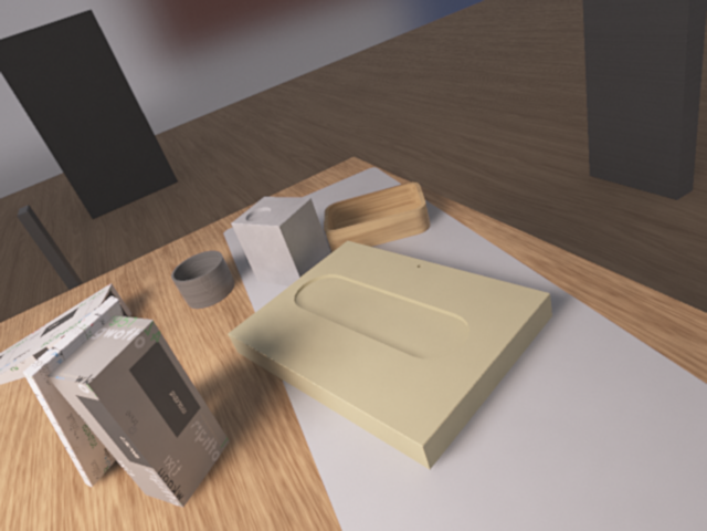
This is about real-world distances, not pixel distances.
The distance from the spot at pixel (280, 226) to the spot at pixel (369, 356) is 16 centimetres.
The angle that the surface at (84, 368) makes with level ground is 0°.
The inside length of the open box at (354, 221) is 10 centimetres.
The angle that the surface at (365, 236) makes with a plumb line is 0°.
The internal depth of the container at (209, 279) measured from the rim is 3 centimetres.
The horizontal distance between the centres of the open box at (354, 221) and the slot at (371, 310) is 17 centimetres.
